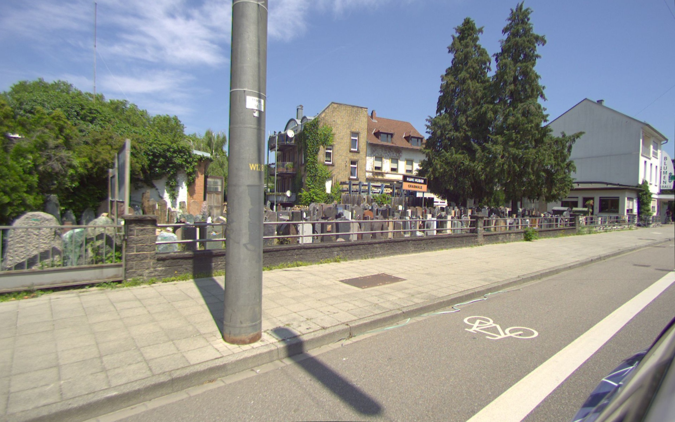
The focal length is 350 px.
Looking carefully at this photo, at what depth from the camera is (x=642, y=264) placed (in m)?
10.2

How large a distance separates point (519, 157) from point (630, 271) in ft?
53.4

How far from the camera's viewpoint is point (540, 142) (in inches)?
981

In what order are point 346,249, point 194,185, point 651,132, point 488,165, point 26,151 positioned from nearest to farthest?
point 26,151 < point 346,249 < point 194,185 < point 488,165 < point 651,132

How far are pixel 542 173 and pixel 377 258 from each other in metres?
19.6

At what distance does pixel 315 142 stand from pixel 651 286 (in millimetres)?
32511

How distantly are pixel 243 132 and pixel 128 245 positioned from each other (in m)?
3.14

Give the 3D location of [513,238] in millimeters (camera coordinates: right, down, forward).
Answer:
(7230, 1215, 13967)

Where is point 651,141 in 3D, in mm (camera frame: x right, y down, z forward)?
(35470, -7011, 38827)

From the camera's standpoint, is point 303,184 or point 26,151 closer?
point 26,151

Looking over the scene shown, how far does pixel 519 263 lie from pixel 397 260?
316 cm

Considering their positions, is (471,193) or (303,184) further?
(303,184)

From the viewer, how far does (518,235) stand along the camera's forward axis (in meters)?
14.2

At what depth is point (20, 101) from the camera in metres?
12.4

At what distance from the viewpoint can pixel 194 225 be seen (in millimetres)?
15227

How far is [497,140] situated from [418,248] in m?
19.1

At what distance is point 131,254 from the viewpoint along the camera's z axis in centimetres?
530

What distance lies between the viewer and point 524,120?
910 inches

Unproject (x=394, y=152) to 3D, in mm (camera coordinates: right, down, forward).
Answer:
(7443, -6365, 42086)

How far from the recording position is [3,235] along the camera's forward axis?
4.49 m

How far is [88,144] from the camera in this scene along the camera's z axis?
12.9 metres

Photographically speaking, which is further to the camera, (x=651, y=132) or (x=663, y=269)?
(x=651, y=132)

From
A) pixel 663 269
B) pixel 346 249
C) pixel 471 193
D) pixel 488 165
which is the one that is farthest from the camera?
pixel 471 193
